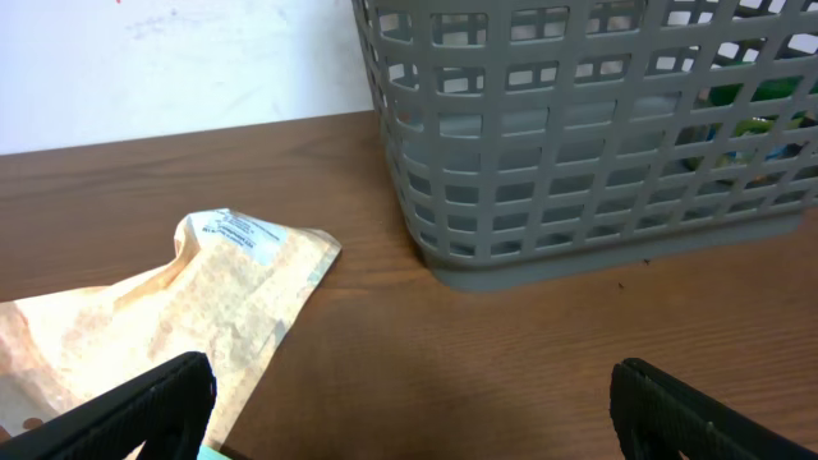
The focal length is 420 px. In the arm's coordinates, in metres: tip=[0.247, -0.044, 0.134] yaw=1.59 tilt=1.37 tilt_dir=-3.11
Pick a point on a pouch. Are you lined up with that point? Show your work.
Pouch: at (168, 318)
Where the gripper would land if it went straight down: below the image
Gap right in the image ~ -0.158 m
Gap up in the image ~ 0.115 m
Image right, in the arm's axes = (cos(yaw), sin(yaw)) = (cos(1.59), sin(1.59)) = (-0.019, 1.000)
Image up, in the arm's axes = (-sin(yaw), cos(yaw)) = (-1.000, -0.019)
Move = gap right * image right + gap up * image up = -0.158 * (-0.019, 1.000) + 0.115 * (-1.000, -0.019) = (-0.112, -0.160) m
Target = tip + move = (0.247, -0.044) + (-0.112, -0.160) = (0.135, -0.204) m
Length of the move = sqrt((-0.112)**2 + (-0.160)**2) = 0.195 m
Lined up (within 0.02 m)? 0.195 >= 0.02, so no
